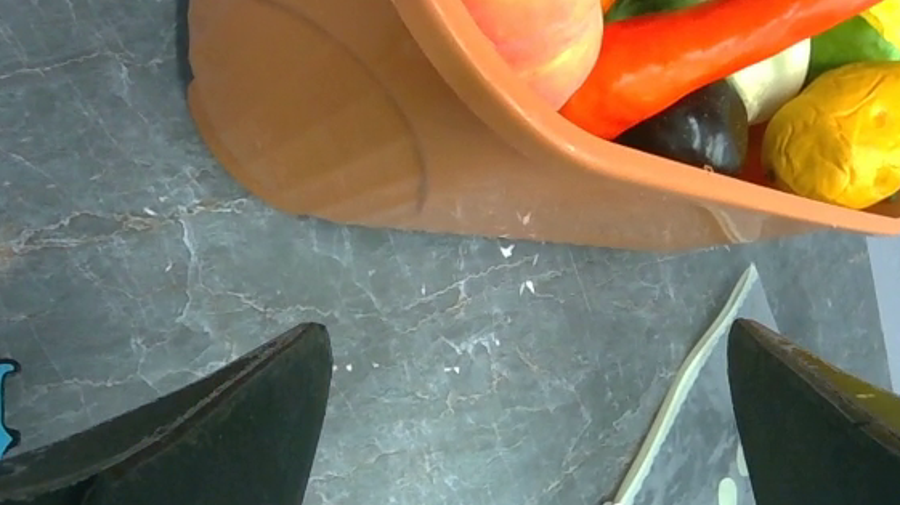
the orange-red tapered vegetable at pixel x=671, y=50 left/right of gripper: Right
the dimpled orange-yellow fruit at pixel x=860, y=130 left-right relation to gripper: Right
